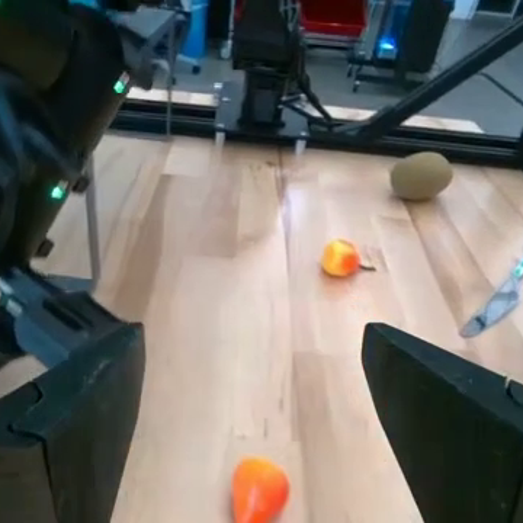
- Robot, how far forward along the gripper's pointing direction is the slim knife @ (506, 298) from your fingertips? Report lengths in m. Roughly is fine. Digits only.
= 0.28
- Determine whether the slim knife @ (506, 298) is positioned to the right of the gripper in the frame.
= yep
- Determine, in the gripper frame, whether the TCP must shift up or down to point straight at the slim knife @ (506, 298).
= down
